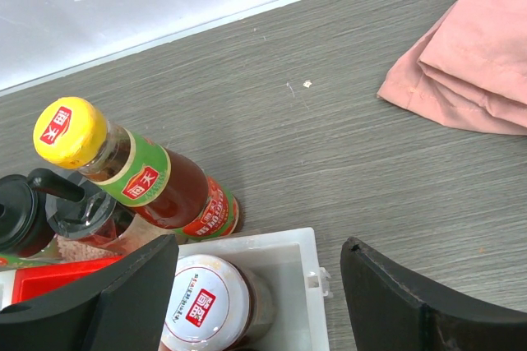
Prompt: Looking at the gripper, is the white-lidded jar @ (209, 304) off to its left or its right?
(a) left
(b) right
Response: (a) left

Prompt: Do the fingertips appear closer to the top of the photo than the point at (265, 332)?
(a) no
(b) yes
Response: (b) yes

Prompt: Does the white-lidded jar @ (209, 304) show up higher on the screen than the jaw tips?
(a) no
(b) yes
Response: (a) no

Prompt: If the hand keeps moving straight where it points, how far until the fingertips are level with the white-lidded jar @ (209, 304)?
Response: 0.3 inches

